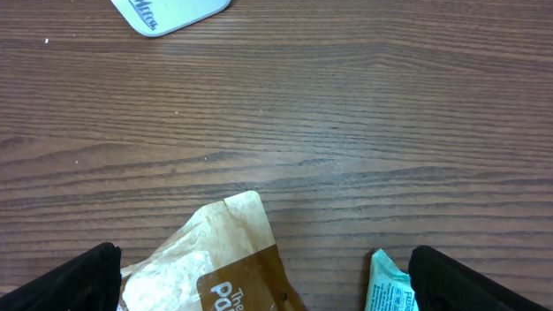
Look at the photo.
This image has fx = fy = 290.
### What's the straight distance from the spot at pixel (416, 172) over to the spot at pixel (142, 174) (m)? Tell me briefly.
Around 0.218 m, point to point.

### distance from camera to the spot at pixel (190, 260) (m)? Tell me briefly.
Its depth is about 0.193 m.

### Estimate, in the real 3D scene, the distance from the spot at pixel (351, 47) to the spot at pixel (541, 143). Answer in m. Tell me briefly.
Around 0.162 m.

